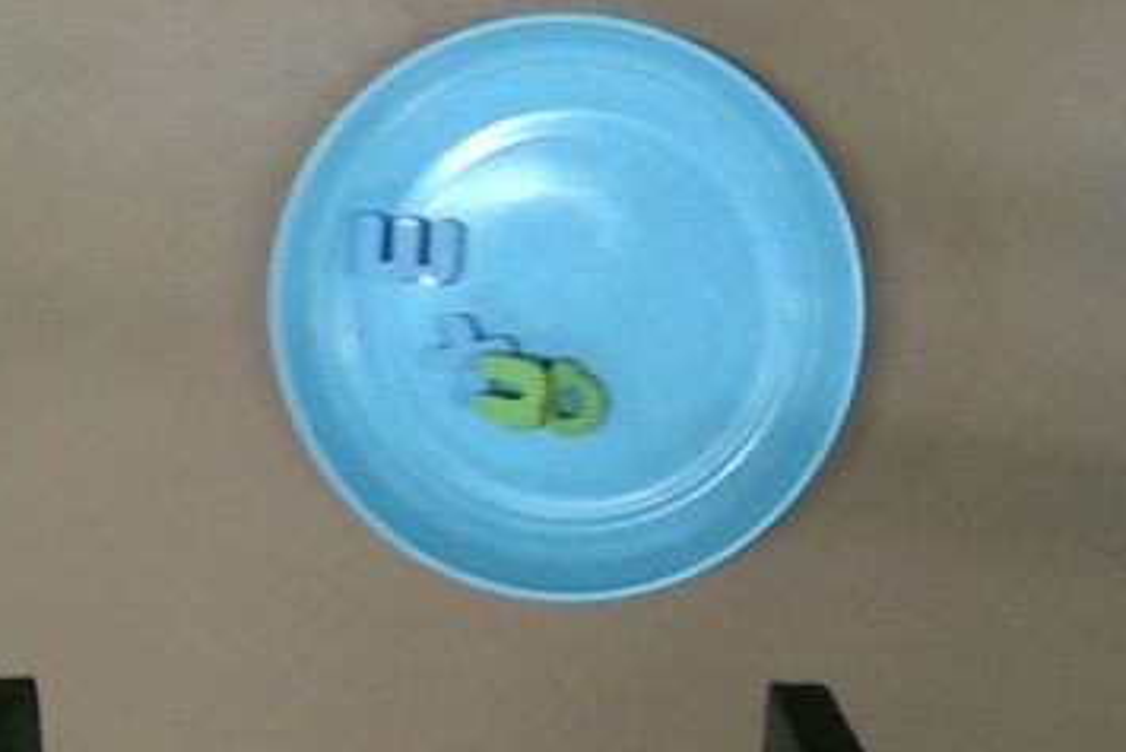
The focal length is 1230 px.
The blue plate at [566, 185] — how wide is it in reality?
The blue plate at [566, 185] is approximately 20.0 centimetres in width.

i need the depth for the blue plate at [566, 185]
The camera sees the blue plate at [566, 185] at a depth of 42.7 centimetres.

